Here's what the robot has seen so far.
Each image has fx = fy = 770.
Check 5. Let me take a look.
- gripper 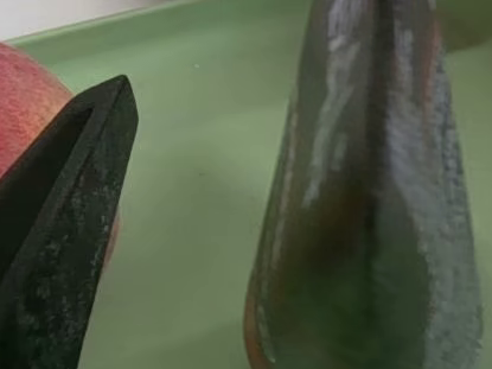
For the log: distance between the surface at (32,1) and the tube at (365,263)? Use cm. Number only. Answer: 22.3
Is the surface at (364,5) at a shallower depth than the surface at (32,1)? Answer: yes
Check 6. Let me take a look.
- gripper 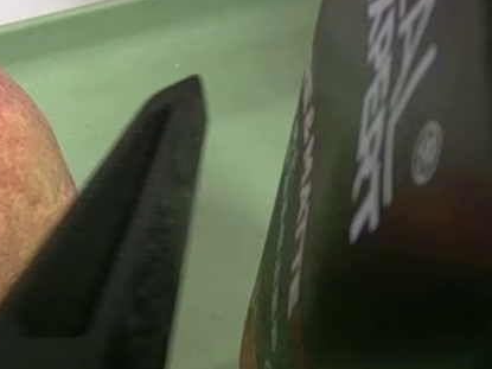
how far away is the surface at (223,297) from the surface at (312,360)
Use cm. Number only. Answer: 9.6
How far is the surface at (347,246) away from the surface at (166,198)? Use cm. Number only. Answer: 4.3
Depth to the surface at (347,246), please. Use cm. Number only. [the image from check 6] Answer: 6.2
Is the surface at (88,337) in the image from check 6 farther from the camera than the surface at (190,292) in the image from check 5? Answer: no
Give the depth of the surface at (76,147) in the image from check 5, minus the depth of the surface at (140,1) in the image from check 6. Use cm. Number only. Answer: -10.7
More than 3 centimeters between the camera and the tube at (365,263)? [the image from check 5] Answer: yes
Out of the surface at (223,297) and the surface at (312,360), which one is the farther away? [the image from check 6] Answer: surface at (223,297)
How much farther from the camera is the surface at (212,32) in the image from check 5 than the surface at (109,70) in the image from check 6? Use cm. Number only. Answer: 3.5
